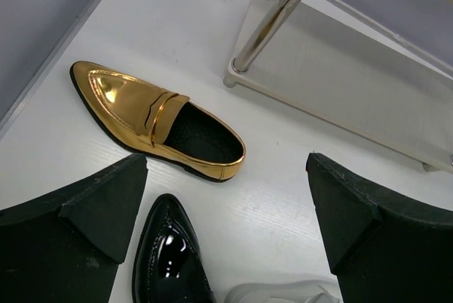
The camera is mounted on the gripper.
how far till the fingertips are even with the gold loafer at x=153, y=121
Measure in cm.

18.1 cm.

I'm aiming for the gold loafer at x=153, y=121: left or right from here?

Left.

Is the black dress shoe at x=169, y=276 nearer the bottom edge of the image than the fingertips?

Yes.

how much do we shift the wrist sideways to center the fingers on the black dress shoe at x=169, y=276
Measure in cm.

8.0 cm to the left.

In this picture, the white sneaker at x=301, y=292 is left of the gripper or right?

Right.

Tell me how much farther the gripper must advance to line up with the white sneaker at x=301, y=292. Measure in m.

0.008 m.

